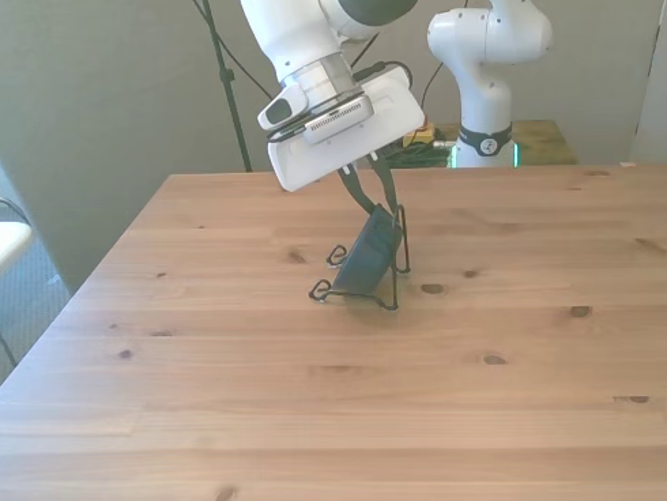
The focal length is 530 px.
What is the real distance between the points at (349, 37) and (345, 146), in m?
0.14
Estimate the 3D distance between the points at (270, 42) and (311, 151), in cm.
13.5
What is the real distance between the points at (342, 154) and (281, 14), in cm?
17.5
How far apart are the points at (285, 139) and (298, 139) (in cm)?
1.7
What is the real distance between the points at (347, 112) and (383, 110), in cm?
4.4
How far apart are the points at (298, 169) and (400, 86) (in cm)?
16.3
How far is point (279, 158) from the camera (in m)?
0.65
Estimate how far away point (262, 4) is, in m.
0.60
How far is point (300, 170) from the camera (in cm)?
66.0
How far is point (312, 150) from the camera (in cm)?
65.8
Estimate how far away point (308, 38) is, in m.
0.62
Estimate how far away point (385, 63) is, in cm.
66.4
